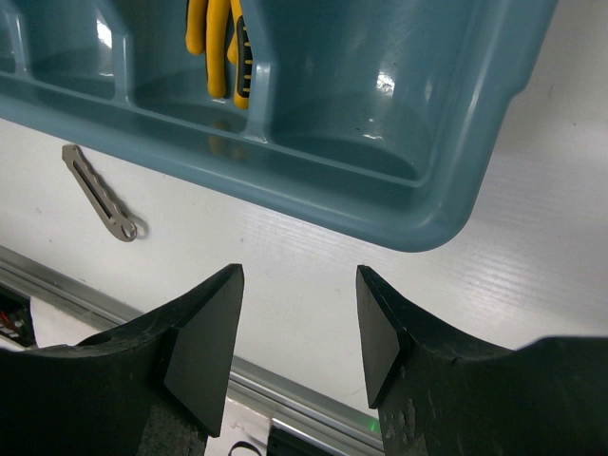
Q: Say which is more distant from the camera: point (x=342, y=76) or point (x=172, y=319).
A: point (x=342, y=76)
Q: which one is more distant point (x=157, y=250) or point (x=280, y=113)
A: point (x=157, y=250)
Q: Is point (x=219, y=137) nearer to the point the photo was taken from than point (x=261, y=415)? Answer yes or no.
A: Yes.
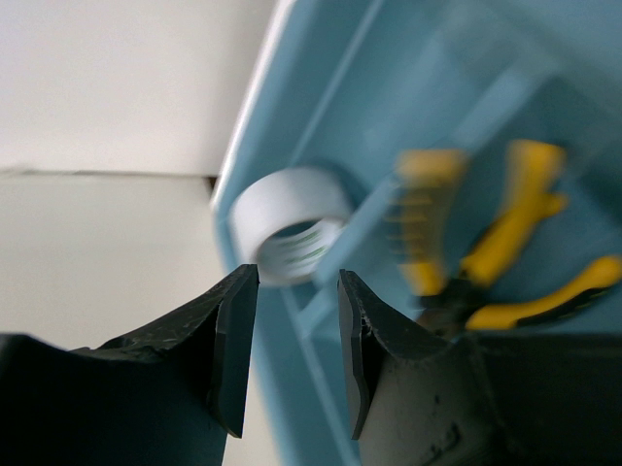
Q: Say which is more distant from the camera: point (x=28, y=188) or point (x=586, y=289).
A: point (x=28, y=188)
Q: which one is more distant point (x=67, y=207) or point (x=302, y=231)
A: point (x=67, y=207)
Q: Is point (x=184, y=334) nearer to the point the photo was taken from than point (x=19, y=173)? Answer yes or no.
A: Yes.
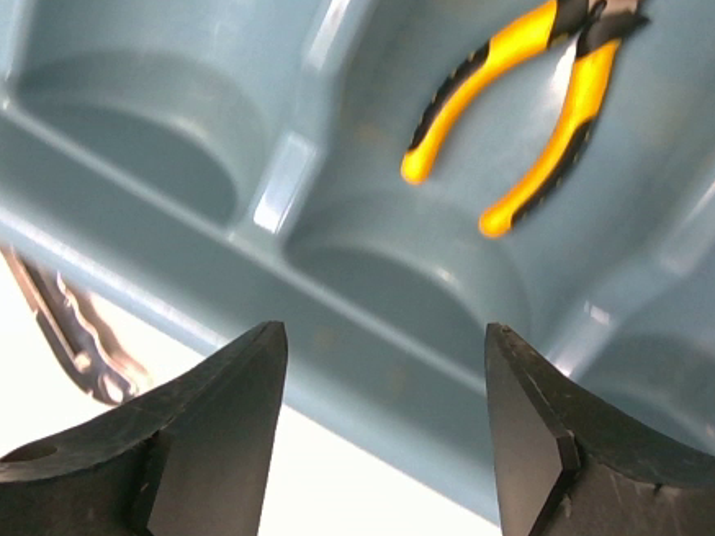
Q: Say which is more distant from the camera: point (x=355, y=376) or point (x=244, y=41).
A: point (x=244, y=41)
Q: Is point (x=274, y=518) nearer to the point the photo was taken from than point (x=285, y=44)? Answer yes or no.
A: No.
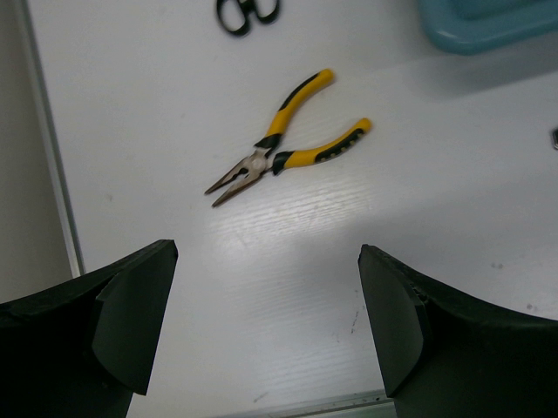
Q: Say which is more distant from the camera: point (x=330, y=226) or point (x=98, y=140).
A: point (x=98, y=140)
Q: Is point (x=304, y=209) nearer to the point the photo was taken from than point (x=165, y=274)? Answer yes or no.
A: No.
